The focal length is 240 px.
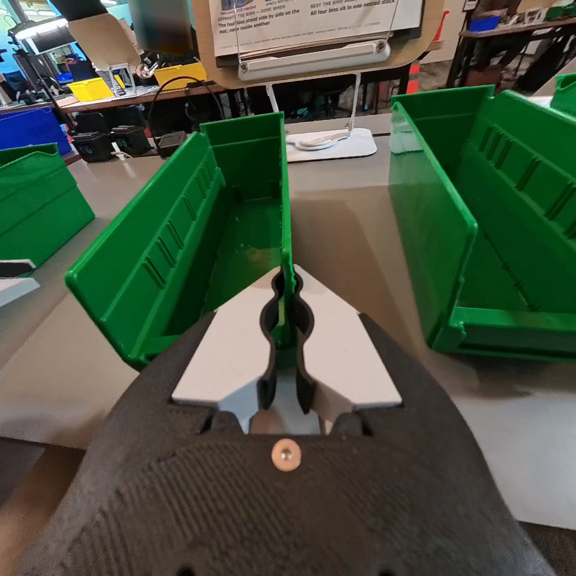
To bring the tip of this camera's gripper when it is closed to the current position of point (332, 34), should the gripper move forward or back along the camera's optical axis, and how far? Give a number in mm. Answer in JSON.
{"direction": "forward", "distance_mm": 175}

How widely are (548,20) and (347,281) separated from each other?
4730 mm

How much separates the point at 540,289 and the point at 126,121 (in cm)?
84.7

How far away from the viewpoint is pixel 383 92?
345.2cm

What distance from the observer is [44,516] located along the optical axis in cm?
14.3

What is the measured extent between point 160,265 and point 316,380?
0.145m

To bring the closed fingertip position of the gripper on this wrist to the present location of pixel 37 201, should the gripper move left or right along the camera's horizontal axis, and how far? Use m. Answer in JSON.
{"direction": "left", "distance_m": 0.308}

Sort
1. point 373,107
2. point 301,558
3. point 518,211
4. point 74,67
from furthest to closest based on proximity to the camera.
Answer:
point 74,67 → point 373,107 → point 518,211 → point 301,558

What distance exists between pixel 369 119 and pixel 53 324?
71.6 centimetres

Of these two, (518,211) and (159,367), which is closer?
(159,367)

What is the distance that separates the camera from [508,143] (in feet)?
0.738

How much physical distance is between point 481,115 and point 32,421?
50.2cm

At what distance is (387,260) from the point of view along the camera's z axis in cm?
24.1

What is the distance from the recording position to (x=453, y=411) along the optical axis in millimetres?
62

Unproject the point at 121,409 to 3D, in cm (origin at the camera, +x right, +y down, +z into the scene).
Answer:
(-4.3, 3.1, 6.2)

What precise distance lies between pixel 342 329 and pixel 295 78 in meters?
0.430

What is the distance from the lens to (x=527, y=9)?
2.688m

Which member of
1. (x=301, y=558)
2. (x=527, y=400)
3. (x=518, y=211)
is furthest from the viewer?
(x=518, y=211)

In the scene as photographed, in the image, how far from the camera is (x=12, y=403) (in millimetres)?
181

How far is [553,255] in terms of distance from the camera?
0.169 m

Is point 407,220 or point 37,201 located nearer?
point 407,220

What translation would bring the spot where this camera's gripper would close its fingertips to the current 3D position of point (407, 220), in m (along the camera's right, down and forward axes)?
(0.109, -0.047, 0.067)

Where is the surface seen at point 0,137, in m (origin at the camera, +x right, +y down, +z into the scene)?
(-0.640, -0.334, 0.538)

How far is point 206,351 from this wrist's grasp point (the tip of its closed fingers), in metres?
0.086

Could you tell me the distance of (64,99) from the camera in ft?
5.581

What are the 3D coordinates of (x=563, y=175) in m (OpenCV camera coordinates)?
(0.192, -0.078, 0.168)

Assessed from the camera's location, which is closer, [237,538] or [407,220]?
[237,538]
